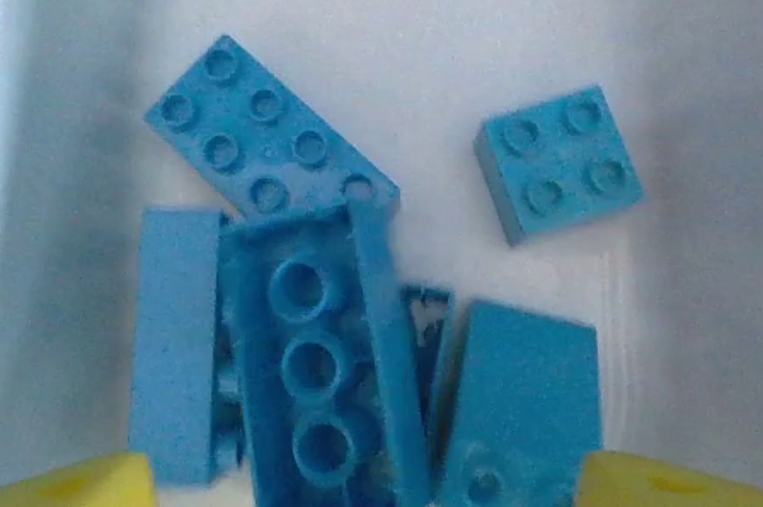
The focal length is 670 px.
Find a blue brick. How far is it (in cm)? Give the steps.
Pixel: (554, 162)
Endpoints: (537, 107), (576, 223)
Size in pixels = sqrt((576 - 537)^2 + (223 - 107)^2) = 122 px
True size ≈ 3.0 cm
Distance = focal length * true size / size in pixels = 670 * 3.0 / 122 = 16.5 cm
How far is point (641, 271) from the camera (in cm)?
18.0
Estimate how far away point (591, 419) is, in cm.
15.1
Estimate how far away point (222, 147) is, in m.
0.17
